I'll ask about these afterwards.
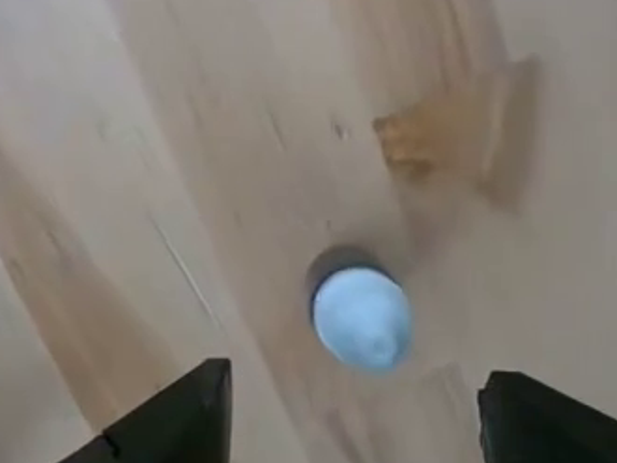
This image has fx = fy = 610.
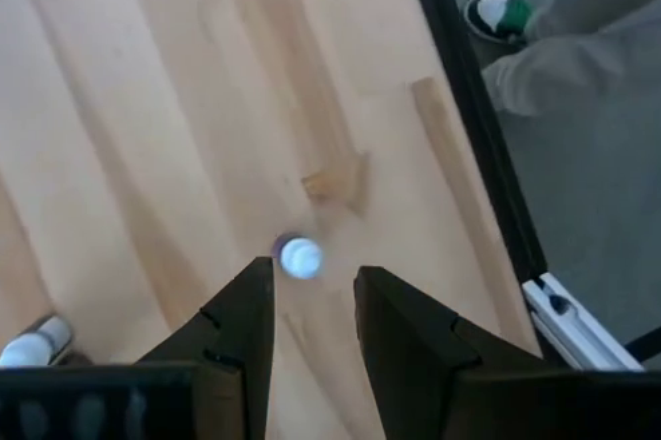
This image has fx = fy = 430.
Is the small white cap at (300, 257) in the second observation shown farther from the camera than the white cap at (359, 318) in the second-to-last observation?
yes
